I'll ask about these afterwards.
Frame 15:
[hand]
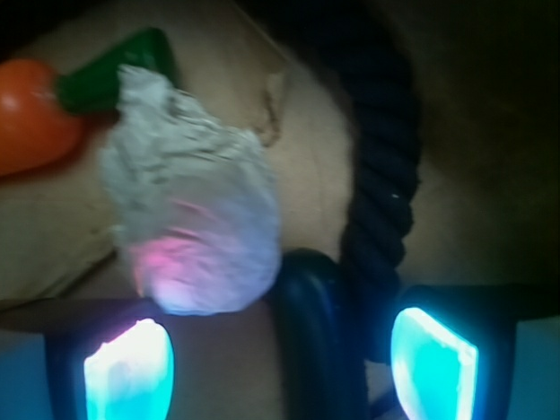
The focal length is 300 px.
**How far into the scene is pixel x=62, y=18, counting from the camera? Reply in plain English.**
The range from the camera to pixel x=62, y=18 is 87 mm.

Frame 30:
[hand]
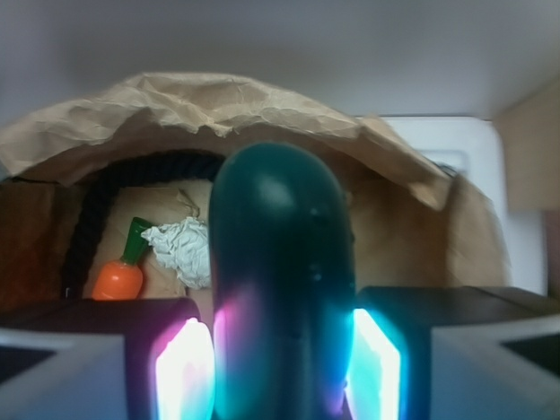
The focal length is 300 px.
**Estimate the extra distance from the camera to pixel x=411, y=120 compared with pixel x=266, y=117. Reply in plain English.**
Relative to the camera, pixel x=411, y=120 is deeper than pixel x=266, y=117 by 104 mm.

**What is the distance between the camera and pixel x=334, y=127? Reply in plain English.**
From where the picture was taken, pixel x=334, y=127 is about 116 mm away.

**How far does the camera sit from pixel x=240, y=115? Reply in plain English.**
The range from the camera to pixel x=240, y=115 is 122 mm.

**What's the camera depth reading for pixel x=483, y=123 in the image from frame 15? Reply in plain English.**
Along the camera's viewing axis, pixel x=483, y=123 in the image from frame 15 is 91 mm out.

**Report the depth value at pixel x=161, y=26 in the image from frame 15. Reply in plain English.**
Relative to the camera, pixel x=161, y=26 in the image from frame 15 sits at a depth of 89 mm.

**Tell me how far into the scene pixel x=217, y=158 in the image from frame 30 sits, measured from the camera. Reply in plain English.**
Seen from the camera, pixel x=217, y=158 in the image from frame 30 lies at a depth of 207 mm.

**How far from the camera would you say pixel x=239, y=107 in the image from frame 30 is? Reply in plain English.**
Pixel x=239, y=107 in the image from frame 30 lies at roughly 122 mm from the camera.

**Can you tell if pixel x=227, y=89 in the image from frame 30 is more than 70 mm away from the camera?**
yes

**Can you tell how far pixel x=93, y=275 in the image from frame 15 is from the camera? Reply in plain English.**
The camera is separated from pixel x=93, y=275 in the image from frame 15 by 95 mm.

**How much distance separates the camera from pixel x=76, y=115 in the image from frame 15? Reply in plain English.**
The range from the camera to pixel x=76, y=115 in the image from frame 15 is 79 mm.

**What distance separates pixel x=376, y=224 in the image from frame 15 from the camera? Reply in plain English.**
The image puts pixel x=376, y=224 in the image from frame 15 at a depth of 86 mm.

